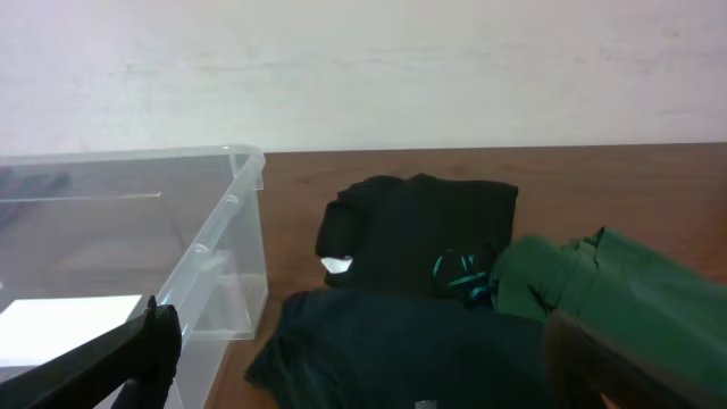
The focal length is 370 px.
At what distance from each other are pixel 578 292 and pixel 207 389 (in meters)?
0.261

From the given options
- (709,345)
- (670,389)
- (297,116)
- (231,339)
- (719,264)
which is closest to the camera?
(670,389)

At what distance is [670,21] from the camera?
491 mm

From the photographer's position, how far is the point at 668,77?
52.7 cm

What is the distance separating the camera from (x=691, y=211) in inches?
16.50

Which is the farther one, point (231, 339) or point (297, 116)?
point (297, 116)

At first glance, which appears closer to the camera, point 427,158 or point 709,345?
point 709,345

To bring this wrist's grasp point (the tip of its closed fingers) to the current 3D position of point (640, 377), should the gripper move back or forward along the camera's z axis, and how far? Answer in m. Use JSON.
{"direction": "back", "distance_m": 0.028}

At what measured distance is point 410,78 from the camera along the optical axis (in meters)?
0.556

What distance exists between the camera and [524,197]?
464 millimetres

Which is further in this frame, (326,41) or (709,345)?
(326,41)

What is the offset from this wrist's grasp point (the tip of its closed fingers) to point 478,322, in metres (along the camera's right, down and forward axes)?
(0.080, 0.046, 0.154)

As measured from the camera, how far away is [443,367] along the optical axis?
0.733 feet

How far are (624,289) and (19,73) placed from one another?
86.1cm

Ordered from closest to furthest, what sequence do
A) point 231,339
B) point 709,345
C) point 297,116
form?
point 709,345, point 231,339, point 297,116

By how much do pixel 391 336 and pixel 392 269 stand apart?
0.073 meters

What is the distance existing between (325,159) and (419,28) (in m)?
0.238

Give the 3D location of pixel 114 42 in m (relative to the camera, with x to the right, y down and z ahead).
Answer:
(-0.381, -0.249, 0.565)

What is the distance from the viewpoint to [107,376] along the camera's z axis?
6.9cm

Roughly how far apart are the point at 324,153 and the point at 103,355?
56.2cm

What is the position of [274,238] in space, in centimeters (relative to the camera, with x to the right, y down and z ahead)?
(-9.8, 4.0, 42.0)

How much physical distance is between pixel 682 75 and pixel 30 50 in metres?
0.992

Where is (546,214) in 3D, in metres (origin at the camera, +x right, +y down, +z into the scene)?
(0.218, 0.013, 0.429)

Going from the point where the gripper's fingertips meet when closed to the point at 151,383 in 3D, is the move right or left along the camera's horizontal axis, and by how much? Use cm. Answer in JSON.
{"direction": "left", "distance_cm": 4.8}

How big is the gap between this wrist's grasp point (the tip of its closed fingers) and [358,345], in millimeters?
164

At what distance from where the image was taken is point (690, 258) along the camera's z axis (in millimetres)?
354

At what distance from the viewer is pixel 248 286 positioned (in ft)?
0.981
